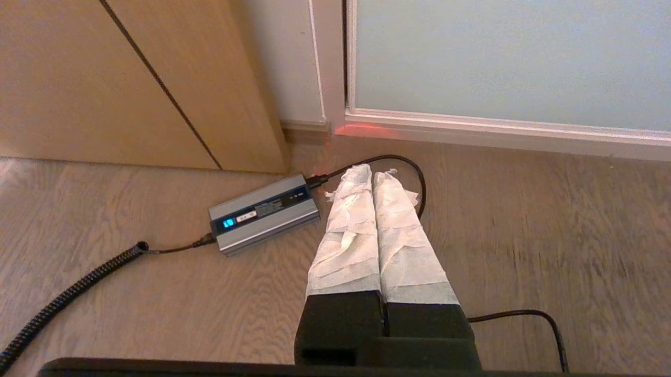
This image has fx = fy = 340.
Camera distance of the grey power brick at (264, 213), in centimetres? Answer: Approximately 72.7 centimetres.
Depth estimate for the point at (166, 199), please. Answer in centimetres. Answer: Approximately 80.4 centimetres.
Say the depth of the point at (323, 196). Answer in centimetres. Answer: Approximately 79.2 centimetres.
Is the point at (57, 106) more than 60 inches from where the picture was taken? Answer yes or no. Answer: No.
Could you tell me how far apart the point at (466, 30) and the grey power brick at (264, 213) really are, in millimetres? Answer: Approximately 516 millimetres.
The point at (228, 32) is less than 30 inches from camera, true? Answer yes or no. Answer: Yes.
